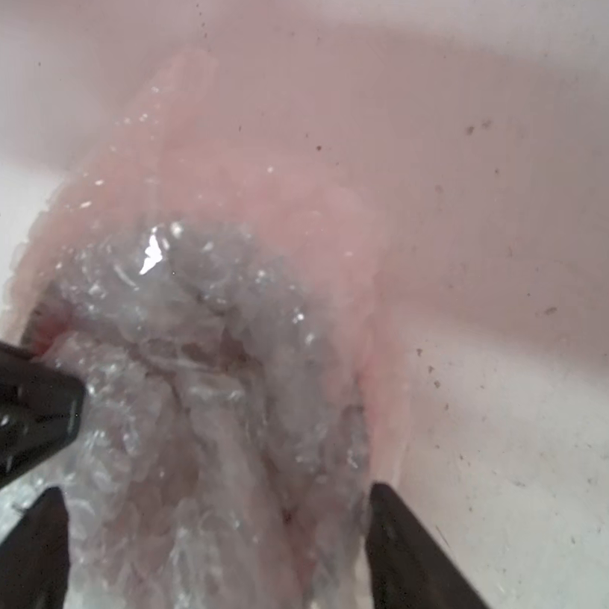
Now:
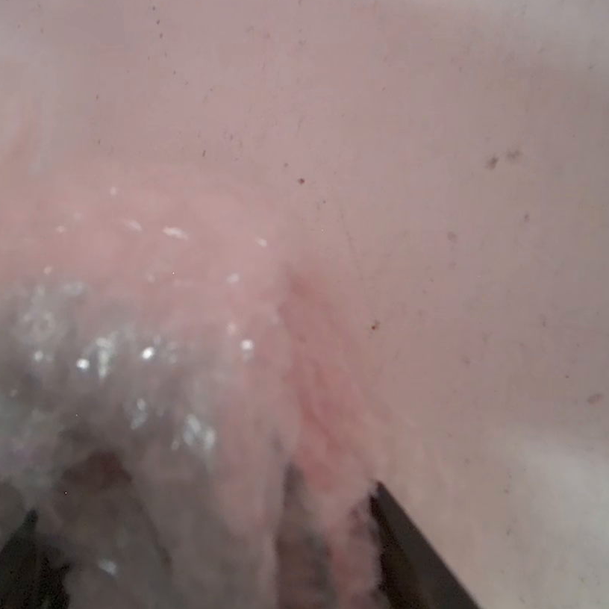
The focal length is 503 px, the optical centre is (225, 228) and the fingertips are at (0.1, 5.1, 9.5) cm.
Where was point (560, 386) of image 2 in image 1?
[523, 302]
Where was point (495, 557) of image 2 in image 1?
[474, 439]
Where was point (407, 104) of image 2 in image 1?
[404, 86]
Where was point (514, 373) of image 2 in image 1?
[487, 293]
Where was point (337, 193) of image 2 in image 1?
[348, 157]
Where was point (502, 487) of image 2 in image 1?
[479, 384]
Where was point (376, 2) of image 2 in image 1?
[379, 7]
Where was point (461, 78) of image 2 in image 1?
[446, 65]
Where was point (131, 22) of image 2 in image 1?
[182, 25]
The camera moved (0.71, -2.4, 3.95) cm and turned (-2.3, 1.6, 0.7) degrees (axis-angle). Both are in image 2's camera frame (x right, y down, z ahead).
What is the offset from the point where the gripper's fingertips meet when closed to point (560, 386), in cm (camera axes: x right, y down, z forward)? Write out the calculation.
In image 1: (523, 302)
Lens distortion: small
Without the rotation = (523, 302) rotated by (2.3, -1.6, -0.7) degrees = (504, 277)
Shift in y = 277 - 386 = -109 px
Pixels from centre = 277 - 228 = 49 px
Depth = (focal length * move down - pixels from centre * move ahead) / shift = (503 * (-2.4) - 49 * 3.95) / (-109) = (-1207.2 - 193.55) / (-109) = -1400.75 / (-109) = 12.9 cm
Right of the camera: about 8.7 cm
Down from the camera: about 3.8 cm
From the fingertips = (right, down, depth) - fingertips = (8.7, 3.8, 12.9) - (0.1, 5.1, 9.5) = (8.6, -1.3, 3.4) cm
If I closed now, would that point be between the fingertips? no
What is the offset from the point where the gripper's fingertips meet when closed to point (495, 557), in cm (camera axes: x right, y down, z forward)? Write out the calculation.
In image 1: (474, 439)
Lens distortion: small
Without the rotation = (474, 439) rotated by (2.3, -1.6, -0.7) degrees = (455, 410)
Shift in y = 410 - 557 = -147 px
Pixels from centre = 410 - 228 = 182 px
Depth = (focal length * move down - pixels from centre * move ahead) / shift = (503 * (-2.4) - 182 * 3.95) / (-147) = (-1207.2 - 718.9) / (-147) = -1926.1 / (-147) = 13.1 cm
Right of the camera: about 7.1 cm
Down from the camera: about 8.0 cm
From the fingertips = (right, down, depth) - fingertips = (7.1, 8.0, 13.1) - (0.1, 5.1, 9.5) = (7.0, 2.9, 3.6) cm
If I closed now, would that point be between the fingertips? no
